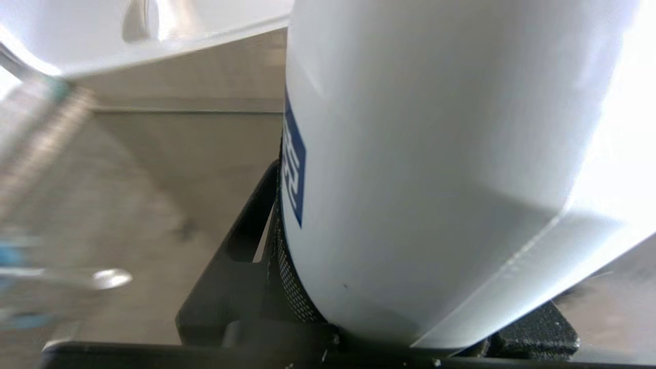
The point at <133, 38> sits 28 cm from the camera.
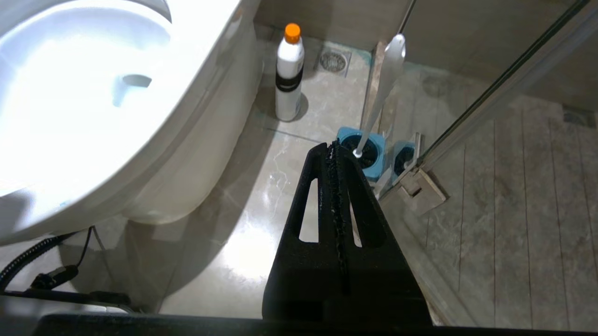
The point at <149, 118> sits 34 cm from the camera.
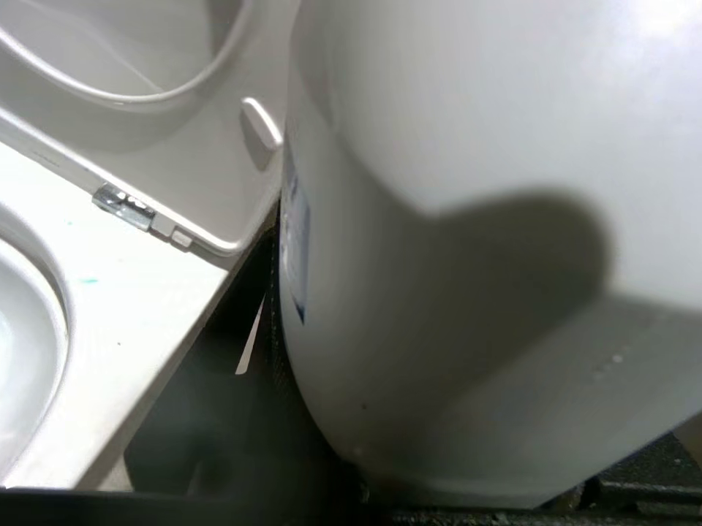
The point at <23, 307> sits 48 cm from the camera.
